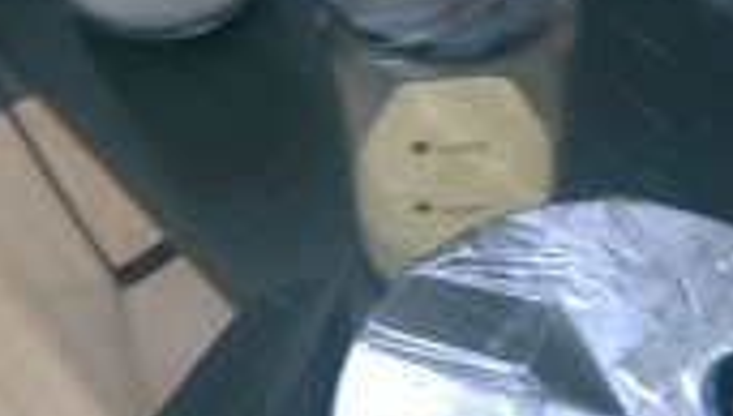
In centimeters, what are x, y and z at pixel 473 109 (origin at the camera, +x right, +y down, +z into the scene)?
(2.4, -2.2, 20.8)

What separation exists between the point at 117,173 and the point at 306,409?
0.267 m

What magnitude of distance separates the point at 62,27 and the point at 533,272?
336mm

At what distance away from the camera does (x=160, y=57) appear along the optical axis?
372 millimetres

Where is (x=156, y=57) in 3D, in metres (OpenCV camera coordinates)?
(-0.076, -0.055, 0.372)

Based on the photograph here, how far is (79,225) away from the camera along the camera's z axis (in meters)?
0.629

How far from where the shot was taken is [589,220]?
9.5 centimetres

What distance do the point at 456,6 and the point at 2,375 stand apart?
0.458 metres

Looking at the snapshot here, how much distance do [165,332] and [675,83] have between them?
0.357m

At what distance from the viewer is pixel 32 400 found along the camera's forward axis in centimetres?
55.6

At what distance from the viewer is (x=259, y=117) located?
13.62 inches

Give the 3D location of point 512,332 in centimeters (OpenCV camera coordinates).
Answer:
(1.4, 1.2, 8.7)

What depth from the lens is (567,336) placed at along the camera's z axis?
0.085 metres

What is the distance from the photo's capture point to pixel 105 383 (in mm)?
558

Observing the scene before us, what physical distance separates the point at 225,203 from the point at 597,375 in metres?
0.249

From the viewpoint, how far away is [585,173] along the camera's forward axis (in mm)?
307

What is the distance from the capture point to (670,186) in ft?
0.983
